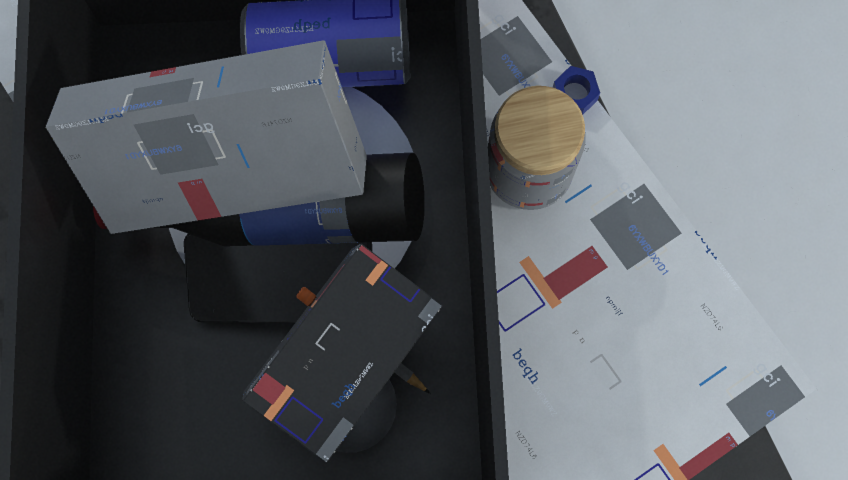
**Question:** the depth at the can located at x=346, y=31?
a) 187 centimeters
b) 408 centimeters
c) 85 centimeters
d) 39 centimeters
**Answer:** c

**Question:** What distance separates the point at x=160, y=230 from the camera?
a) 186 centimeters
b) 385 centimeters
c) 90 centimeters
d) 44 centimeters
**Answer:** c

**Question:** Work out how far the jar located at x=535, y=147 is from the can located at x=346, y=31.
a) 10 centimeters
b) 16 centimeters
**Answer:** b

